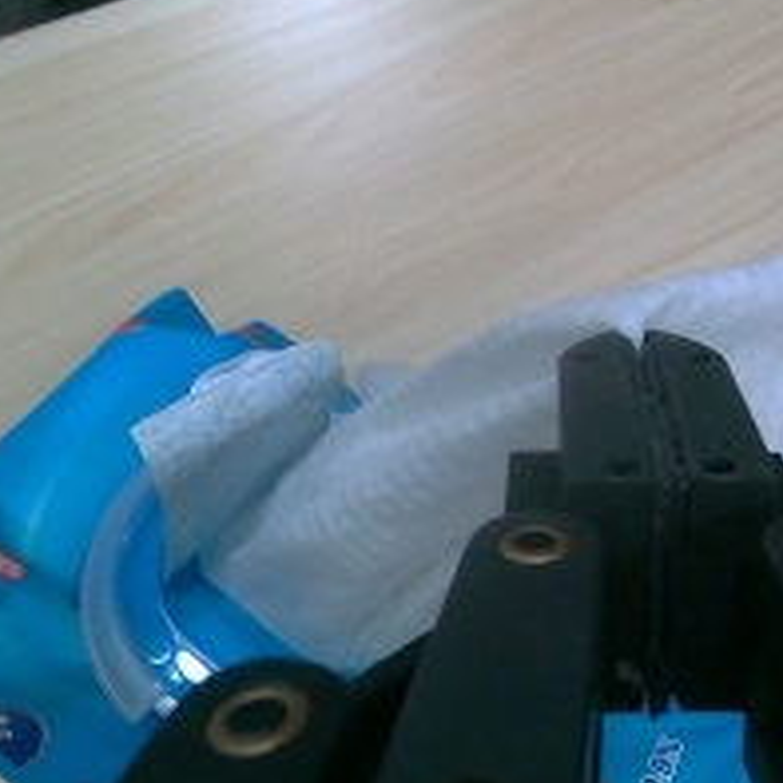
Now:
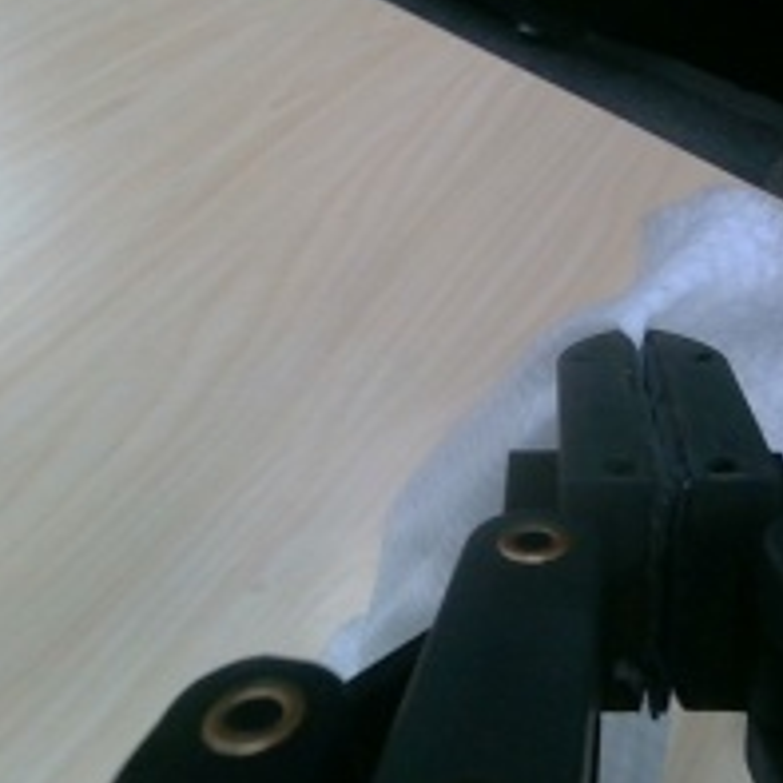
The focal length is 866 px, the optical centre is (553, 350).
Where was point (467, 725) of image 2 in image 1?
on the gripper
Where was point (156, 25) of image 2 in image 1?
out of view
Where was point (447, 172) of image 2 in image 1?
out of view
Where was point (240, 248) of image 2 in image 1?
out of view
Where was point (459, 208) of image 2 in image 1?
out of view
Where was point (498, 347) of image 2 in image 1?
out of view
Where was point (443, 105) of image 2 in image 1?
out of view
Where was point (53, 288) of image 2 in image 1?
out of view
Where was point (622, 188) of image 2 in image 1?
out of view
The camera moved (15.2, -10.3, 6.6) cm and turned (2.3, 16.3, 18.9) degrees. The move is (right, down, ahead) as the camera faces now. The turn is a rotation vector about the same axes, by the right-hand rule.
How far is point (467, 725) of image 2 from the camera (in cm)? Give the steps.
In image 1: it moves with the camera, so can't triangulate
Depth by eye ≈ 5.4 cm
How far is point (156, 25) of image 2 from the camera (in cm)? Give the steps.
In image 1: out of view, so can't triangulate
Depth by eye ≈ 43.7 cm
